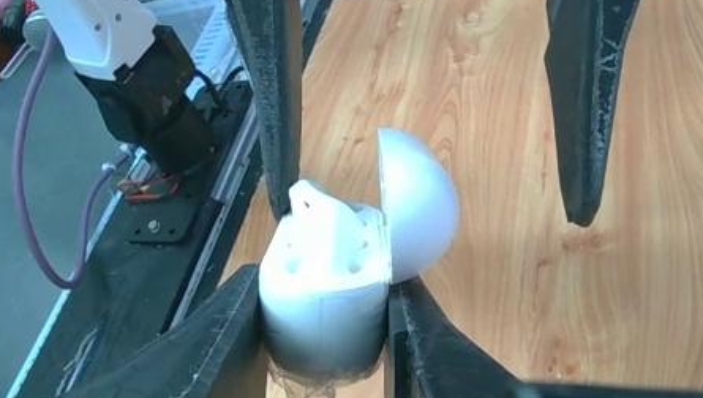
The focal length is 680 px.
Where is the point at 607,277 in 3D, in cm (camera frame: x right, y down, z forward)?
(16.4, 5.0, 43.4)

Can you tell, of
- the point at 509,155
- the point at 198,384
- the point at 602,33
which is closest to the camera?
the point at 198,384

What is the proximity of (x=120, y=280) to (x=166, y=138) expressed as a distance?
0.13 m

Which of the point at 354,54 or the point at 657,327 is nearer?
the point at 657,327

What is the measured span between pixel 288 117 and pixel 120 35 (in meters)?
0.42

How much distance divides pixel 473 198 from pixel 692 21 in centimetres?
23.1

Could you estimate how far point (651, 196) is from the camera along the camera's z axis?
0.46 m

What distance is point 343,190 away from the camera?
1.864ft

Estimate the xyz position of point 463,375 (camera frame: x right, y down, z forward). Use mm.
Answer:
(14, 22, 84)

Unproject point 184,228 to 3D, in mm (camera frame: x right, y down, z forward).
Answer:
(-149, 26, 601)

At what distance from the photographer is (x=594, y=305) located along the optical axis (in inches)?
16.79

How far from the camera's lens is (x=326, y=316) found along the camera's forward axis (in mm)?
114

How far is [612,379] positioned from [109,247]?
44.9 cm

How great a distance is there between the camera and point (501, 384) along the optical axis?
80 mm

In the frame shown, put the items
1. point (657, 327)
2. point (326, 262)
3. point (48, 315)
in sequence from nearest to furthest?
point (326, 262), point (657, 327), point (48, 315)

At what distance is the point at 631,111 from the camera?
1.669 ft

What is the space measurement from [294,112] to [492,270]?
33.3 centimetres

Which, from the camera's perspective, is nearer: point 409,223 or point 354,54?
point 409,223

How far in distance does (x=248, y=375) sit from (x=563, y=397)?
85mm

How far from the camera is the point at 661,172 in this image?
46.6 centimetres

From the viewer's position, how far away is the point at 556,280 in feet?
1.47

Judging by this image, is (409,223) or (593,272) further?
(593,272)

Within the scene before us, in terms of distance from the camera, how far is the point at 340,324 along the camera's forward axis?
115mm
